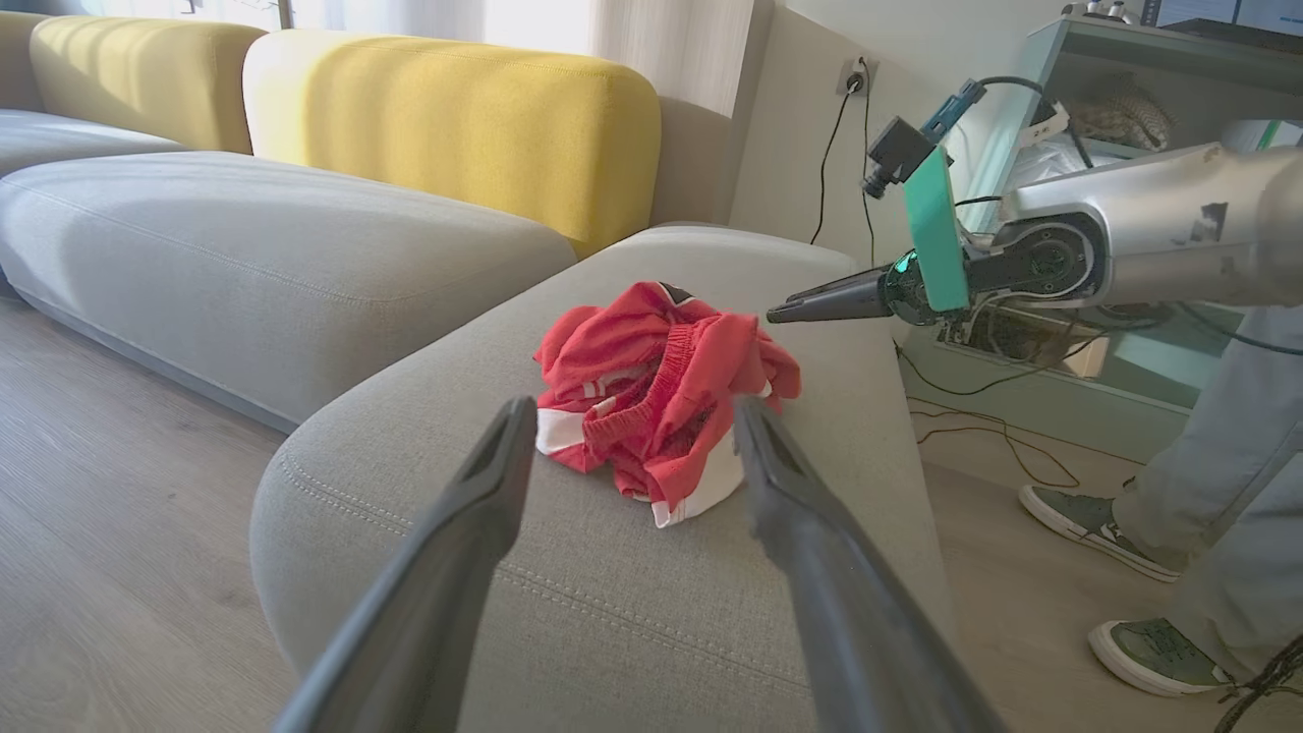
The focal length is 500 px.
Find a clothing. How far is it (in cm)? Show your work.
Position in the image: (663, 396)
Opposite edges: (608, 463), (710, 305)
Size in pixels = sqrt((710 - 608)^2 + (463 - 305)^2) = 188 px
Actual size ≈ 13.5 cm
Distance from the camera = focal length * actual size / size in pixels = 500 * 13.5 / 188 = 35.9 cm
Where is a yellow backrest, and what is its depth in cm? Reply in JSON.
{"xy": [458, 123], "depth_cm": 110.3}
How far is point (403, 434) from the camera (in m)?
0.39
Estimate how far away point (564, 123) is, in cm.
102.2
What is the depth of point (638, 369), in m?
0.36
